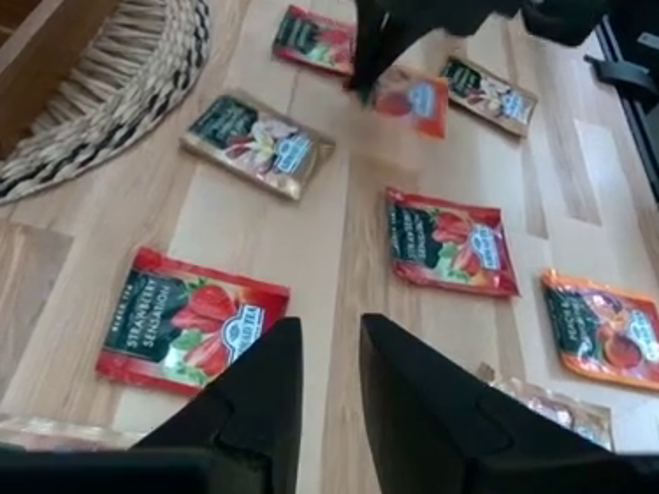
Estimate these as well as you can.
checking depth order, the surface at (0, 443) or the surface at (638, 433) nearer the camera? Of the surface at (638, 433) and the surface at (0, 443), the one nearer the lens is the surface at (0, 443).
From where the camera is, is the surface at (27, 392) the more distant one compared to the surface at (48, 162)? No
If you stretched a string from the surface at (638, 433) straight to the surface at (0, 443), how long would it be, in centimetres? A straight line from the surface at (638, 433) to the surface at (0, 443) would be 30.0 cm long.
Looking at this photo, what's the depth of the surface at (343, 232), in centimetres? The z-distance from the camera to the surface at (343, 232) is 31.8 cm.
